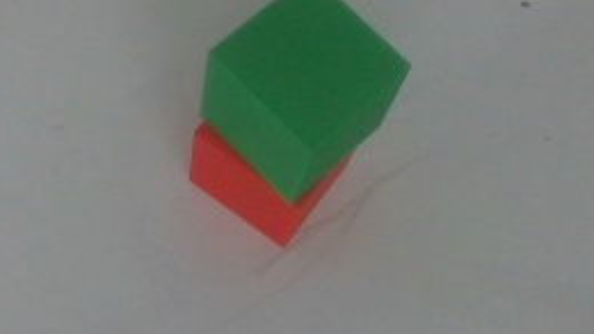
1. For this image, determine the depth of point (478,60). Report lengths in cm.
49cm
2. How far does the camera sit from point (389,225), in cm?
44cm
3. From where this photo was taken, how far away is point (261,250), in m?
0.43m
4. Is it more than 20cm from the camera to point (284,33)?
Yes
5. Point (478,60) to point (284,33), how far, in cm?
17cm
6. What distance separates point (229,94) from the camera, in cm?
35cm
